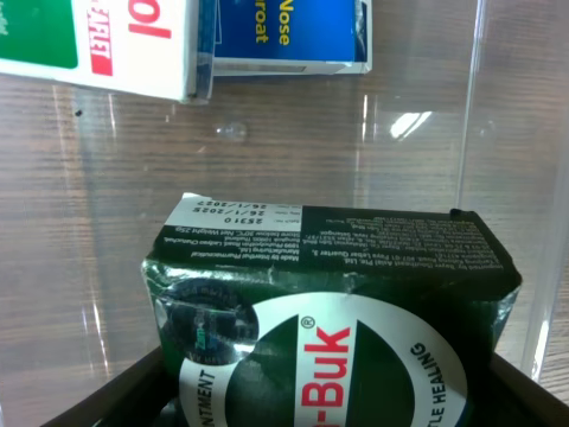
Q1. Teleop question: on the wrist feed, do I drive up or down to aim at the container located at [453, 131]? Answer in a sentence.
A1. In image space, the end effector points at the container located at [453, 131] after moving up.

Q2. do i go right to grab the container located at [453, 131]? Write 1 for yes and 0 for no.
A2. 1

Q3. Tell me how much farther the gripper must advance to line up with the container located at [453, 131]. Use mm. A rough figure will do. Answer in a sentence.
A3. The approach-axis offset between the TCP and the container located at [453, 131] is 111 millimeters.

